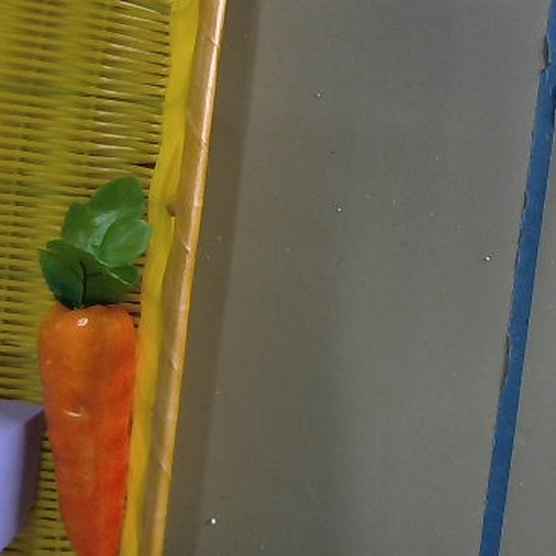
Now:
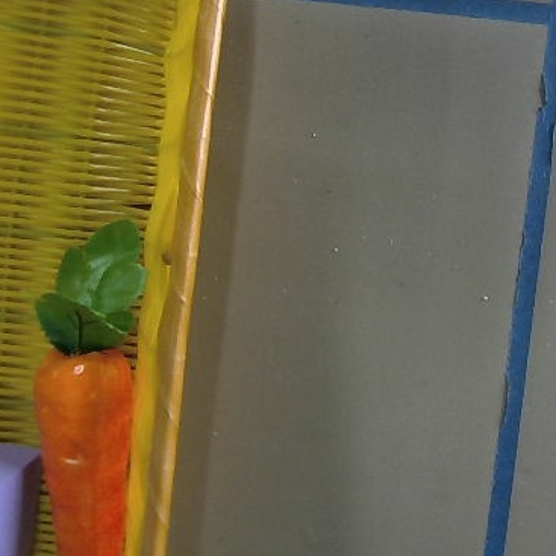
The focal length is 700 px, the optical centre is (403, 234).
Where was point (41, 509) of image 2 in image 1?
[43, 467]
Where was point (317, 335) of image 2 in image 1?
[319, 295]
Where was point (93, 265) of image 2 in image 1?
[97, 221]
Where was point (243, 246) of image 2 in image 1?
[246, 205]
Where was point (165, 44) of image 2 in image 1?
[171, 2]
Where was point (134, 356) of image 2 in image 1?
[137, 314]
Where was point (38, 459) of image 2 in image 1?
[41, 414]
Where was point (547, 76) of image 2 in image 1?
[550, 38]
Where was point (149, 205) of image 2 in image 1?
[153, 163]
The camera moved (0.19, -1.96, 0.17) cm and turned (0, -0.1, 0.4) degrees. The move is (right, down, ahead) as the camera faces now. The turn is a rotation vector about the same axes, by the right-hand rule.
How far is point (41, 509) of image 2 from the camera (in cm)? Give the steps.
In image 1: (43, 467)
Lens distortion: small
With the camera's turn undone = (43, 467) rotated by (0, 0.1, -0.4) degrees = (46, 469)
Shift in y = 469 - 509 = -40 px
Pixels from centre = 469 - 234 = 235 px
Depth = (focal length * move down - pixels from centre * move ahead) / shift = (700 * (-1.96) - 235 * 0.17) / (-40) = (-1372 - 39.95) / (-40) = -1411.95 / (-40) = 35.3 cm
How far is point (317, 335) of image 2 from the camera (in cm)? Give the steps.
In image 1: (319, 295)
Lens distortion: small
With the camera's turn undone = (319, 295) rotated by (0, 0.1, -0.4) degrees = (321, 296)
Shift in y = 296 - 335 = -39 px
Pixels from centre = 296 - 234 = 62 px
Depth = (focal length * move down - pixels from centre * move ahead) / shift = (700 * (-1.96) - 62 * 0.17) / (-39) = (-1372 - 10.54) / (-39) = -1382.54 / (-39) = 35.4 cm
